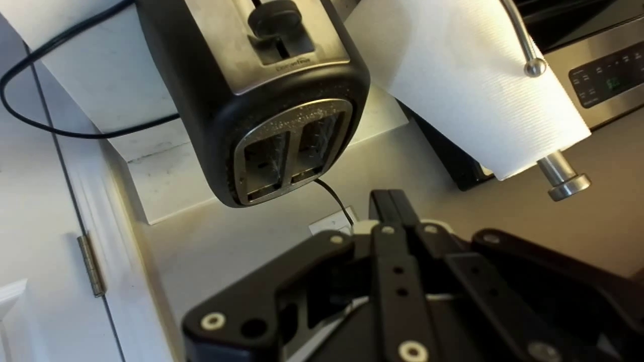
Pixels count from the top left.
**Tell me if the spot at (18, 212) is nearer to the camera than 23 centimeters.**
Nope

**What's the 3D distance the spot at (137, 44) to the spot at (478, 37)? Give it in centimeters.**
Close to 35.3 centimeters.

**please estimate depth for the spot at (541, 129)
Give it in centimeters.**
Roughly 35.8 centimeters from the viewpoint.

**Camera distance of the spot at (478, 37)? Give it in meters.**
0.369 meters, roughly.

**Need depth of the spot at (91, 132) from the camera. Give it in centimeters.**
Estimated at 60.6 centimeters.

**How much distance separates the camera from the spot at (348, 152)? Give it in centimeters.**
65.6 centimeters.

